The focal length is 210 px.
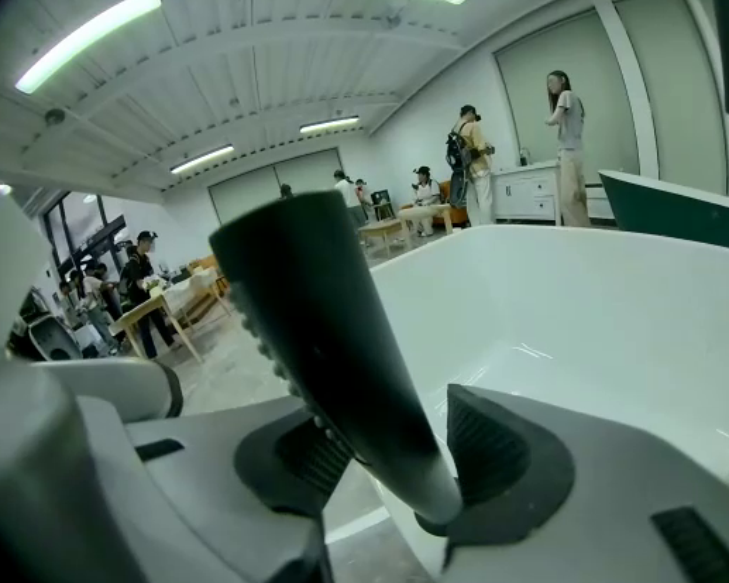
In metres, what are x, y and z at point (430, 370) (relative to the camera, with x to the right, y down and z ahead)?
(0.226, 0.282, 0.704)

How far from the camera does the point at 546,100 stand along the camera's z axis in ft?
4.656

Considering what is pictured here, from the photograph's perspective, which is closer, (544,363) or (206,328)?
(544,363)

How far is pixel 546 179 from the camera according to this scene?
1.607m

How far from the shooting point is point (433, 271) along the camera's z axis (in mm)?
691

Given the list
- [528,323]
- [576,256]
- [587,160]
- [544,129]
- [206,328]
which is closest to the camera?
[576,256]

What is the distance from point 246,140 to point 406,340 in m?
4.996

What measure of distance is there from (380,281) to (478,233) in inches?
17.29

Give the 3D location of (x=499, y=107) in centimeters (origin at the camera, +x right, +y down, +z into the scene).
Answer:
(178.7, -258.1, 197.8)

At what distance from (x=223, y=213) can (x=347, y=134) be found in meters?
3.608

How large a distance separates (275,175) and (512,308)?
5.606 m

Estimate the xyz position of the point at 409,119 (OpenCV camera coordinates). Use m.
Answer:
(0.805, -3.546, 3.542)

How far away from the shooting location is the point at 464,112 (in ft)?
6.271

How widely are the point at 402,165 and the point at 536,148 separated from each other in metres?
3.080

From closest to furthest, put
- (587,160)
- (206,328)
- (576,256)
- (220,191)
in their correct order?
(576,256) → (587,160) → (206,328) → (220,191)

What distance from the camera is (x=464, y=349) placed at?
2.380ft

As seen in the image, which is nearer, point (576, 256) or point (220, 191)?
point (576, 256)

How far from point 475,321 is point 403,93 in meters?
4.746

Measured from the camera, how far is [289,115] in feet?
9.919

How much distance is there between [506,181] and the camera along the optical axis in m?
2.061

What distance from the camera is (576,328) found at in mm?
458

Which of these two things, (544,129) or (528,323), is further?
(544,129)

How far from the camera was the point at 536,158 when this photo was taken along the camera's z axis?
1948 millimetres
